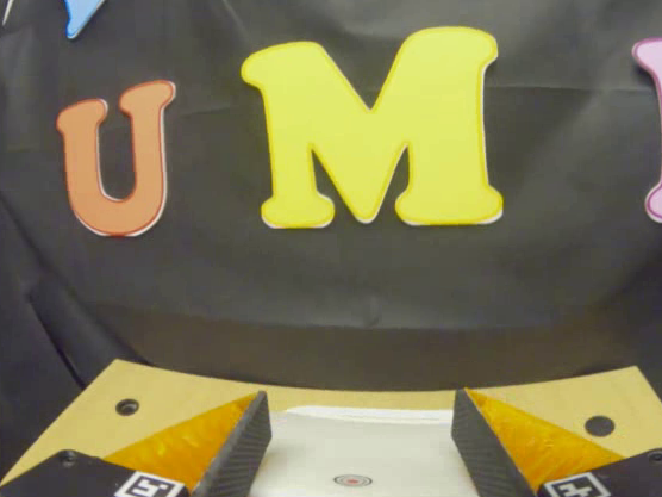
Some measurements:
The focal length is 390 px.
From the camera's viewpoint, the closer of point (x=506, y=217) and point (x=70, y=294) is point (x=506, y=217).
Looking through the camera, point (x=312, y=196) is about 21.3 in away.
The depth at point (x=239, y=230) is 23.2 in.
The estimated depth of point (x=368, y=37) from the camera is 17.1 in.
The Euclidean distance from point (x=239, y=230) to point (x=589, y=433) measures 27.3 in.
From where the picture was taken, point (x=208, y=72) is about 20.1 in away.
